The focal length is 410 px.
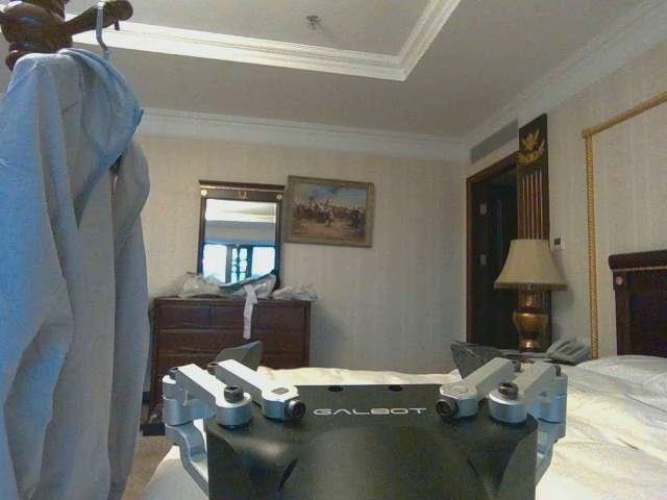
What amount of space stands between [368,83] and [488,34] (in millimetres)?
921

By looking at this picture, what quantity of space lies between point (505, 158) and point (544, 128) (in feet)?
1.601

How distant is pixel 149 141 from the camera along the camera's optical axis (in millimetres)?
3613

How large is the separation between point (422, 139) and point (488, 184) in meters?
0.784

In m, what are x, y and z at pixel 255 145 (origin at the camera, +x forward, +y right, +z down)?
(3.784, -0.729, -1.023)

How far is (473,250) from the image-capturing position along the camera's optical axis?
3941mm

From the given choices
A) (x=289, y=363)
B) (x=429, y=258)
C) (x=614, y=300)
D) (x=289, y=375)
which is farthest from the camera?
(x=429, y=258)

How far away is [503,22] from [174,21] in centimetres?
200.7

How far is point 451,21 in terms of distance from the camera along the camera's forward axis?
234.7 cm

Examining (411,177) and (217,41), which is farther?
(411,177)

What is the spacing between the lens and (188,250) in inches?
141.61

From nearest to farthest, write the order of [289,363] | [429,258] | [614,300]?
[614,300] → [289,363] → [429,258]

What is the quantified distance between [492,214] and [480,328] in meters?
1.108

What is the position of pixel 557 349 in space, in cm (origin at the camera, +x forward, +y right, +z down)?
(237.1, 128.8, 54.1)

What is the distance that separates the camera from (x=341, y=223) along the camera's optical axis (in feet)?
12.690

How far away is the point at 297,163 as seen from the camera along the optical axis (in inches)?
151.20

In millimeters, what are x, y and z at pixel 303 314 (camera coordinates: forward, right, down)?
(3242, -246, 456)

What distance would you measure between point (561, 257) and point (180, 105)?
3229 millimetres

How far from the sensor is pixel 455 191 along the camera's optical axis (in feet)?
13.514

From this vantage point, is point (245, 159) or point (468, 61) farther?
point (245, 159)

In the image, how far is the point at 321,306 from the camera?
377.0 centimetres

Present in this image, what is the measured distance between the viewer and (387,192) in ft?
13.060

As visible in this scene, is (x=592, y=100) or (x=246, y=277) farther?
(x=246, y=277)
